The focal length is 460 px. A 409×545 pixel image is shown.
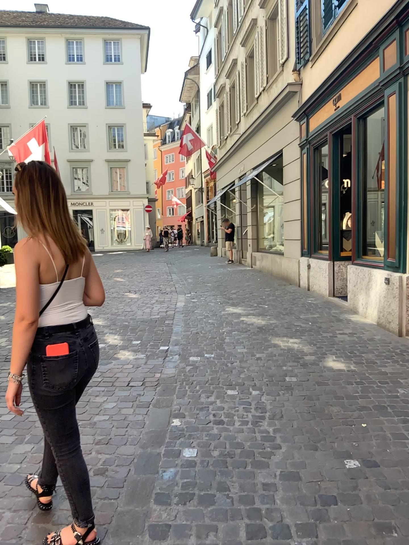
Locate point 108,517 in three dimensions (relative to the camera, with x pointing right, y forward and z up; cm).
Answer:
(-44, 208, -112)

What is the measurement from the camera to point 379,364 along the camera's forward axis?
13.3ft

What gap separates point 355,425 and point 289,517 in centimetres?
104

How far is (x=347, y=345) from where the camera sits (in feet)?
15.4

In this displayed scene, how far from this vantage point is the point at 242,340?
196 inches

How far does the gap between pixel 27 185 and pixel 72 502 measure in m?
1.27

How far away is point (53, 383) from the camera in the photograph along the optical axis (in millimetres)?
1710

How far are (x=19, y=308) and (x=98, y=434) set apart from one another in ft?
4.91

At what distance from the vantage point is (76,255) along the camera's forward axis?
5.91ft

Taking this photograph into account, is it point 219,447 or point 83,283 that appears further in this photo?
point 219,447

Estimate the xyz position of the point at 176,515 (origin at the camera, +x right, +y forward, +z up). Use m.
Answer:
(-0.13, 2.08, -1.12)

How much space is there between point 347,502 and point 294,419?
91 centimetres

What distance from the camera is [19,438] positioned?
281 cm

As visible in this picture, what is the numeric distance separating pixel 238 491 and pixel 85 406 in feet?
4.95

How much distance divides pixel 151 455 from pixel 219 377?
1376mm

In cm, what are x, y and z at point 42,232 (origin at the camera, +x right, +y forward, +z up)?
(-61, 171, 15)

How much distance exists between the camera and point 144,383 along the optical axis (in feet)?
12.4

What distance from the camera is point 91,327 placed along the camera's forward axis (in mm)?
1908

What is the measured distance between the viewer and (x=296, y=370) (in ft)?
13.2
